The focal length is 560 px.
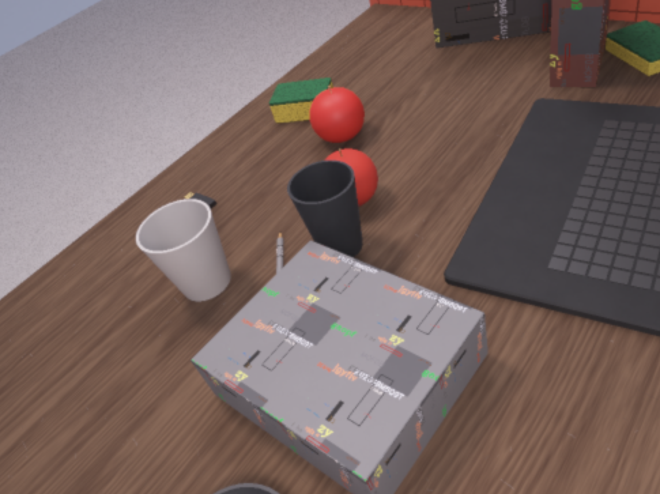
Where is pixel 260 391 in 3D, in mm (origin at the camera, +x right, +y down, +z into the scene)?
(-58, 121, 477)

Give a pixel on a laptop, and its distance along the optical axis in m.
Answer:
[637, 212], 0.577 m

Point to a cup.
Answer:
(331,214)

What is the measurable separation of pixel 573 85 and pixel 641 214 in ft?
0.935

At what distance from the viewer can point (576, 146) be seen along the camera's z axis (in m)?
0.677

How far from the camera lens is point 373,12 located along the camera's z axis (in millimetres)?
1131

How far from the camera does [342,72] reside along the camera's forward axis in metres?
0.981

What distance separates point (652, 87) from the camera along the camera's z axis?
0.742m

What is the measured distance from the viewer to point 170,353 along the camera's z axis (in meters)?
0.616

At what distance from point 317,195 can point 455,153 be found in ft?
0.701

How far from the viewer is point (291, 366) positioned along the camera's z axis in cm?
48.6

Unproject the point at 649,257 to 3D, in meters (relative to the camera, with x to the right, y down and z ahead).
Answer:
(0.309, 0.011, 0.534)

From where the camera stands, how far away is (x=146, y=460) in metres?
0.529

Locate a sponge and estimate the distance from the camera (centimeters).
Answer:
(295,98), 87.4 centimeters

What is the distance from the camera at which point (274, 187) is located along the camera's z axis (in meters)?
0.788

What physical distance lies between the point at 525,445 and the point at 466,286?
0.173 m
